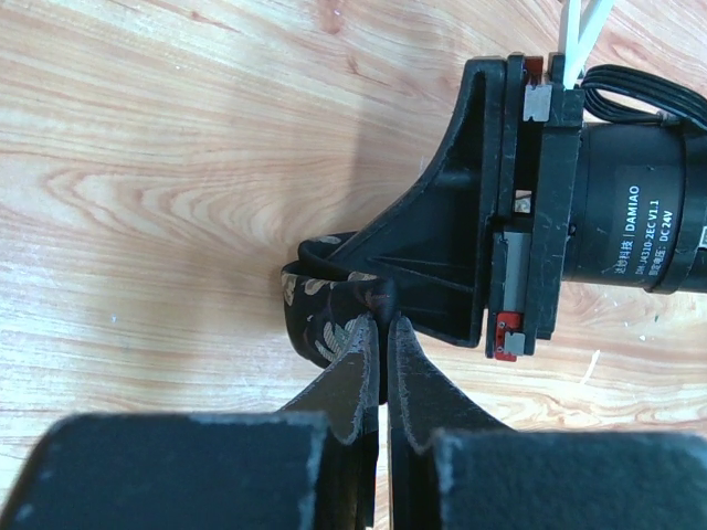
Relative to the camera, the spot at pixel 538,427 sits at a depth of 30.7 centimetres.
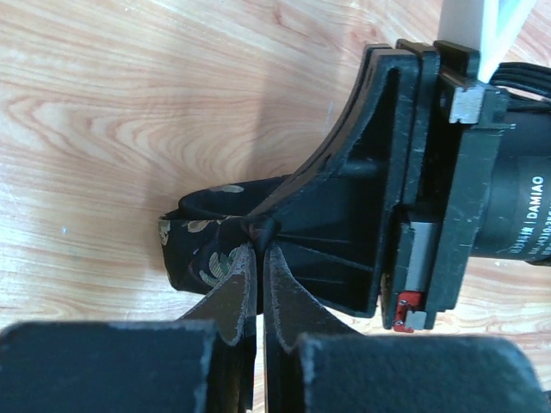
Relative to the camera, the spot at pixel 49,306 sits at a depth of 16.2 centimetres.
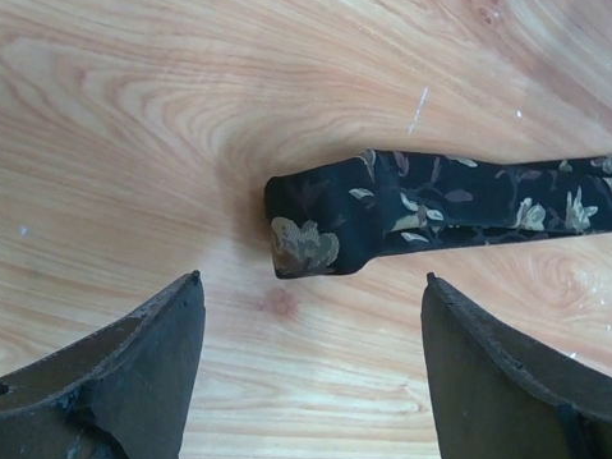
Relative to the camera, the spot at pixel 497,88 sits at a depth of 27.1 centimetres.
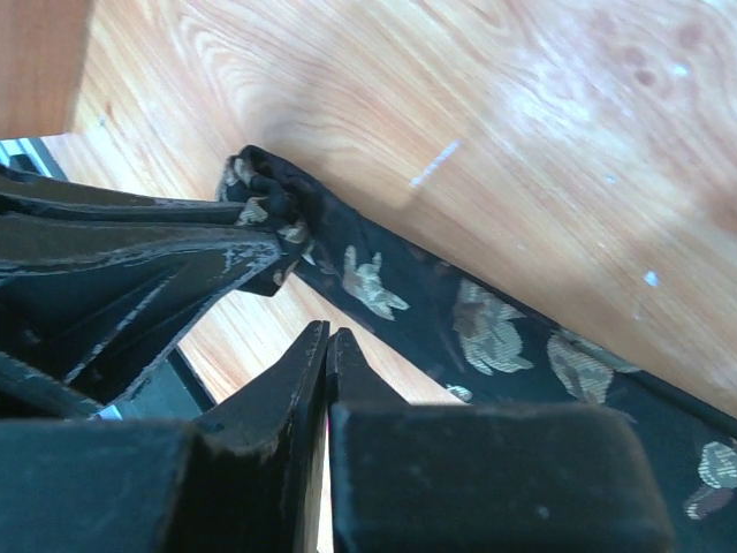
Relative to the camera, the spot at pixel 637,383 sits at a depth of 13.5 centimetres.
